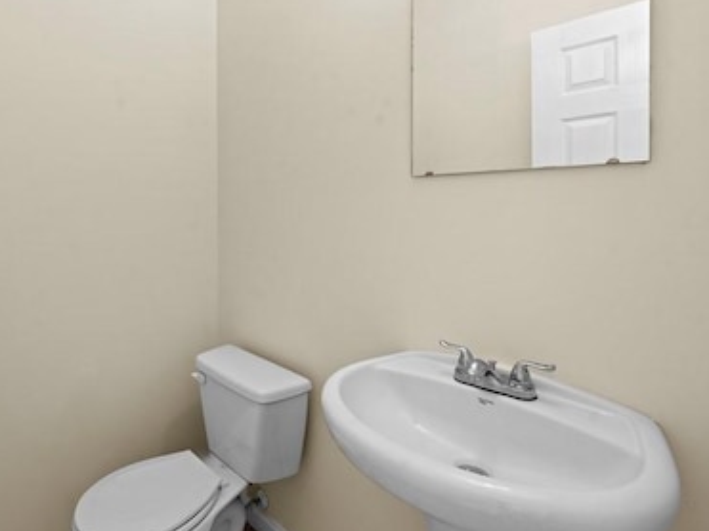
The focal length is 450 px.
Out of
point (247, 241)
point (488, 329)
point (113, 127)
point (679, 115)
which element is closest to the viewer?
point (679, 115)

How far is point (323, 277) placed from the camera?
134cm

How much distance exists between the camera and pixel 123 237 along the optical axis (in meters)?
1.34

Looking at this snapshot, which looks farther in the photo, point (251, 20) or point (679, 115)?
point (251, 20)

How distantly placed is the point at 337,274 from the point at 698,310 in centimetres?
73

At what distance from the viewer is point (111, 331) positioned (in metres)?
1.35

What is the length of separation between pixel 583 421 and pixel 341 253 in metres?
0.63

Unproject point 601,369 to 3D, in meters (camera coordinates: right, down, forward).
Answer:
(0.42, 0.18, 0.97)

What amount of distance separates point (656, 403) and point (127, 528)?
1123mm

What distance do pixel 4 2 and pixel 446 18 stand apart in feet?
3.87

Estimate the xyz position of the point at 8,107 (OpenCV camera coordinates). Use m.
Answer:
(-0.97, -0.44, 1.03)

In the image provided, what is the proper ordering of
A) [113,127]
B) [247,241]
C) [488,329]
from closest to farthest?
1. [488,329]
2. [113,127]
3. [247,241]

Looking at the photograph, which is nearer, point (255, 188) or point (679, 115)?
point (679, 115)

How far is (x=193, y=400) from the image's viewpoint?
162cm

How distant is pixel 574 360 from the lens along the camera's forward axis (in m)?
0.99

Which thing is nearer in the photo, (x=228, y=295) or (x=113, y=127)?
(x=113, y=127)

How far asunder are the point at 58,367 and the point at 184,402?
0.48m

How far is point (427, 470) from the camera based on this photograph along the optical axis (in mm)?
726

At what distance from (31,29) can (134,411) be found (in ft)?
4.08

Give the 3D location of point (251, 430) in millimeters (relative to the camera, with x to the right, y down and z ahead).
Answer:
(-314, 468, 1321)

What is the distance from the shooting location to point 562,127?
94cm

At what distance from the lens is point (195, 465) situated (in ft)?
4.34

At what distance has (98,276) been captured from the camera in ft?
4.25
